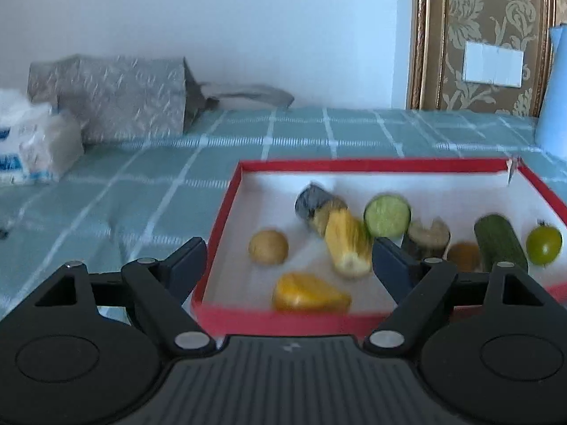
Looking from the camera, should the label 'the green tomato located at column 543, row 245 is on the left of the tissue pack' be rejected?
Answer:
yes
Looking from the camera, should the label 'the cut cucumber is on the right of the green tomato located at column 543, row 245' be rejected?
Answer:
yes
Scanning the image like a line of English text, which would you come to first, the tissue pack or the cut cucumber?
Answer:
the tissue pack
